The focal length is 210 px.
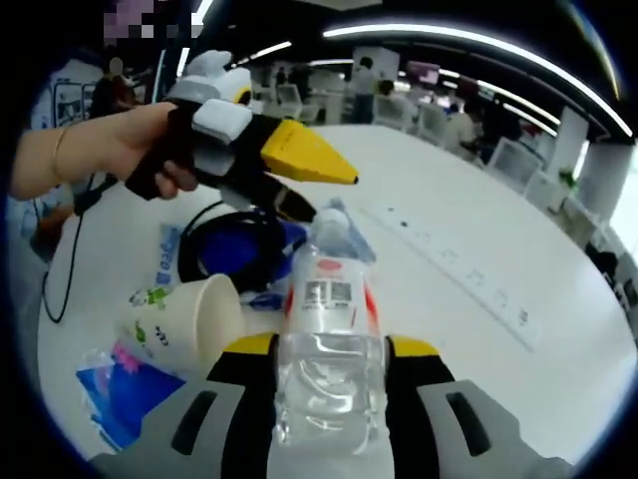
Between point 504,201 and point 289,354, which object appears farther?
point 504,201

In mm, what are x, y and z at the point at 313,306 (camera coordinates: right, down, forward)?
(-7, 30, 99)

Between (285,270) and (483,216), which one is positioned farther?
(483,216)

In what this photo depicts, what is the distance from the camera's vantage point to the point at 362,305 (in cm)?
10.4

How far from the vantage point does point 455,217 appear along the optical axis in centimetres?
28.9

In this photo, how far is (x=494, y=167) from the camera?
1.273m

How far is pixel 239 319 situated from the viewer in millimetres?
133

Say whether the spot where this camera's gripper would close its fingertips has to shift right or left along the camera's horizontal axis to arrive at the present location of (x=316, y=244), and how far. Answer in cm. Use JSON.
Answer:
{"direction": "left", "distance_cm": 1.9}

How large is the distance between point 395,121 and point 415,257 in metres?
2.732

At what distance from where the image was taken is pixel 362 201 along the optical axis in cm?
28.9

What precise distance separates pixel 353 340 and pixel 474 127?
104.58 inches

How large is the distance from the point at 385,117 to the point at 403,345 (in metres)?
2.937

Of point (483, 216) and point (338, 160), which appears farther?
point (483, 216)

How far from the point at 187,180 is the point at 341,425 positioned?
0.625 ft

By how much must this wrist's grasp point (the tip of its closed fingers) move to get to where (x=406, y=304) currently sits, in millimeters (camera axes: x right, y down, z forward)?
(56, -2, 43)

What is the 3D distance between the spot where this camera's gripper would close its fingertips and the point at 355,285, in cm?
3.7

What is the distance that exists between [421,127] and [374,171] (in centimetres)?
240.4

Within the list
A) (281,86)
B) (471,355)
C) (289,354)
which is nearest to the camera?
(289,354)

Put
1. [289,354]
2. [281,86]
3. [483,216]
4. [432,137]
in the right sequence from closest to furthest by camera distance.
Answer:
[289,354] → [483,216] → [432,137] → [281,86]

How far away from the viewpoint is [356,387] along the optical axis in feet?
0.249

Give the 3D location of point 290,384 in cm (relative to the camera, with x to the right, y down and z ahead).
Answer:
(-1.6, 6.1, 7.6)

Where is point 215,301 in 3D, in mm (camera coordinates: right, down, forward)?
(-64, 33, 104)

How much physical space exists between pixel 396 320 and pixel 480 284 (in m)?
0.122

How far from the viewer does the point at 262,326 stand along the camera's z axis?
0.477 feet

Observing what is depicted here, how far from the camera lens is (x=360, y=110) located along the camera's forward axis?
8.811 ft

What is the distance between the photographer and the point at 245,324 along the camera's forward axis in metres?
0.143

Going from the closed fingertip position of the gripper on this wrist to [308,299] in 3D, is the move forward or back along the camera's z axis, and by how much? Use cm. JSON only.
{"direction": "back", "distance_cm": 2.6}
